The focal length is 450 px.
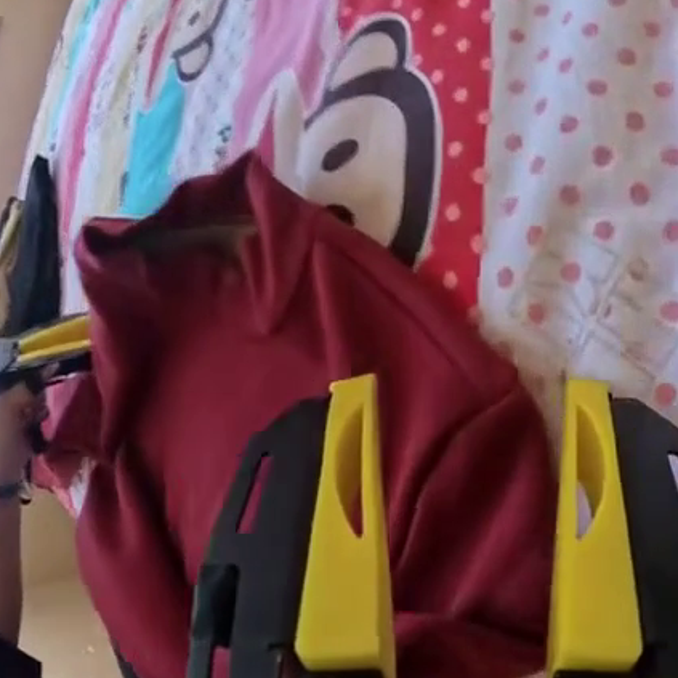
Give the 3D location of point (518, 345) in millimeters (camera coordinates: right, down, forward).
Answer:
(73, 2, 173)

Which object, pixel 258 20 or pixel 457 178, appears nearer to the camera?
pixel 457 178

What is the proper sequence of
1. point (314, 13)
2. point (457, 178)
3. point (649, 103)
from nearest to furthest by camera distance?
1. point (649, 103)
2. point (457, 178)
3. point (314, 13)

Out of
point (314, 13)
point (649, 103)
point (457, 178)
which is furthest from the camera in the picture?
point (314, 13)

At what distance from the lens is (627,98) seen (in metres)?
0.143

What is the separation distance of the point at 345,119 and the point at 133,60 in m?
0.492

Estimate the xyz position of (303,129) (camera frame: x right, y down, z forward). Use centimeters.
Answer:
(-2.8, -13.3, 27.9)

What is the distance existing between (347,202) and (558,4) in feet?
0.491

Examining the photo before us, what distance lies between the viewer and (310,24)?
0.945 feet

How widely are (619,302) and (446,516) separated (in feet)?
0.360

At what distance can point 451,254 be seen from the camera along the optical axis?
19.9cm

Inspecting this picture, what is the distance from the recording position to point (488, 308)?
0.605 feet

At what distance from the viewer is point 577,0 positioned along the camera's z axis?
0.158 metres

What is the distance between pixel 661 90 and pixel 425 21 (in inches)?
5.44

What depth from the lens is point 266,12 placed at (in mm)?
336

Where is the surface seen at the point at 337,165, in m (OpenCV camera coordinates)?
(-0.004, -0.099, 0.254)

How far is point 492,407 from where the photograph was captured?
168mm

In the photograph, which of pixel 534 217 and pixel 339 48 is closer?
pixel 534 217

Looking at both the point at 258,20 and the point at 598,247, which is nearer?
the point at 598,247

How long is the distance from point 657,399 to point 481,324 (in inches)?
3.18

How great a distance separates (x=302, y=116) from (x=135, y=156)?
309 millimetres

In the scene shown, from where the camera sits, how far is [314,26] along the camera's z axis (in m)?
0.283

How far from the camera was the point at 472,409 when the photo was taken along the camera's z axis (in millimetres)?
174
